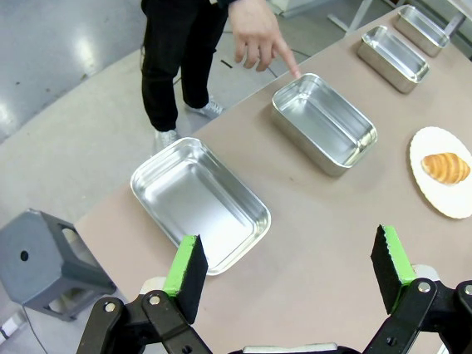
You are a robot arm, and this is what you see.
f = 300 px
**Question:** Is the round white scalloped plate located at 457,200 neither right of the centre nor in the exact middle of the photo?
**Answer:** No

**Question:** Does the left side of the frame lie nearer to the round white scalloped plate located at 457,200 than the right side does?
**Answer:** No

